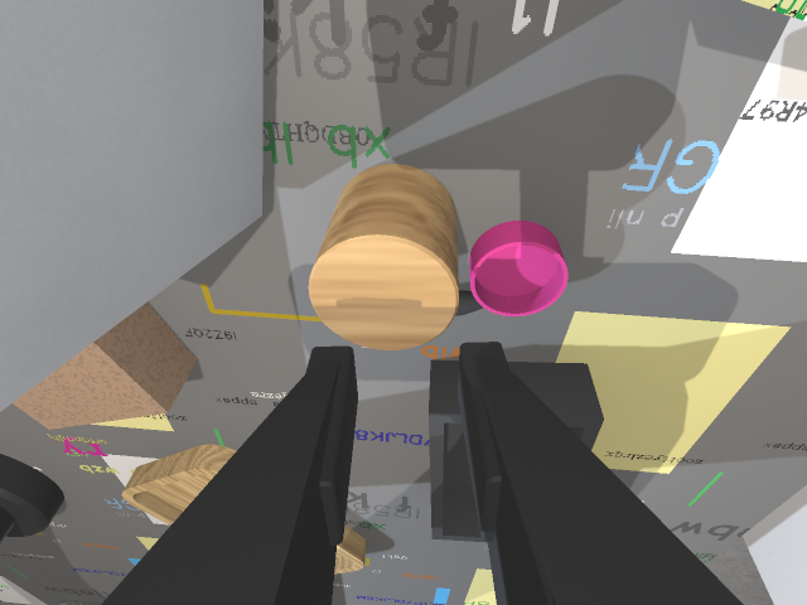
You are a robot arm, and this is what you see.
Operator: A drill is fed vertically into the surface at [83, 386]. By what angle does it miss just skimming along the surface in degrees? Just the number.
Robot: 90
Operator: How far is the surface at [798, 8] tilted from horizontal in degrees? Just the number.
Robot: 90
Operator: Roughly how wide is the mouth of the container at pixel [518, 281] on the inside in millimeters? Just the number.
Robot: 28
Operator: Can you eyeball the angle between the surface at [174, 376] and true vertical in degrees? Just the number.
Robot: 0
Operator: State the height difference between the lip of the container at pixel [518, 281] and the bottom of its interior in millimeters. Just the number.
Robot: 9
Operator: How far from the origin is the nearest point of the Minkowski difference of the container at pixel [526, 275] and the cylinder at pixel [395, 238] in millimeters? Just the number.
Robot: 7
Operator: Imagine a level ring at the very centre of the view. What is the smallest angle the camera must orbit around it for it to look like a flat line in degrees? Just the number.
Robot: 49
